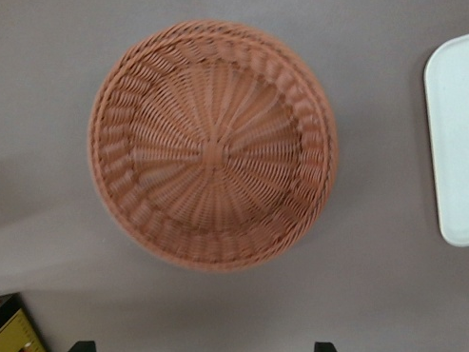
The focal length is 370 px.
- Would you say the basket at 212,143 is wider than 0.12 m? Return a boolean.
- true
